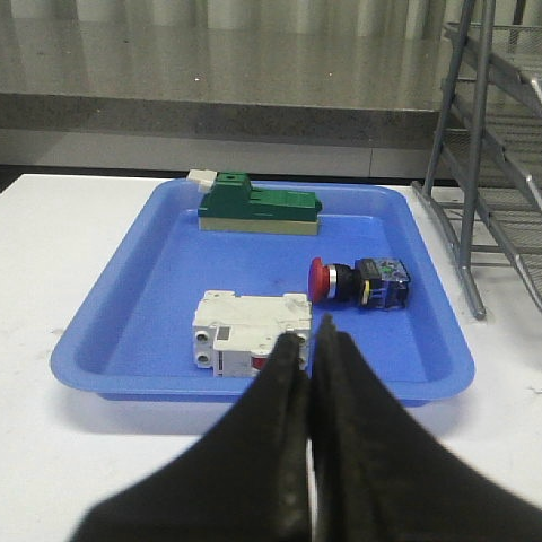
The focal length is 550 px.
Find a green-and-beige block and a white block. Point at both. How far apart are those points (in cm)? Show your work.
Green-and-beige block: at (260, 208), depth ≈ 54.4 cm
White block: at (250, 332), depth ≈ 35.5 cm
Gap across the image ≈ 9.3 cm
Depth gap = 54.4 - 35.5 = 18.9 cm
Total distance = √(gap across the image² + depth gap²) = √(9.3² + 18.9²) = 21.1 cm
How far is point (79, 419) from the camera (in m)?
0.334
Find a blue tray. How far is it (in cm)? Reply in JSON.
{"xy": [136, 328], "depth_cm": 40.9}
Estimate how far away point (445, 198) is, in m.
0.652
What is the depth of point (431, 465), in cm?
7.0
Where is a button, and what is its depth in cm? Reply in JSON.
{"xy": [359, 283], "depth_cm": 43.6}
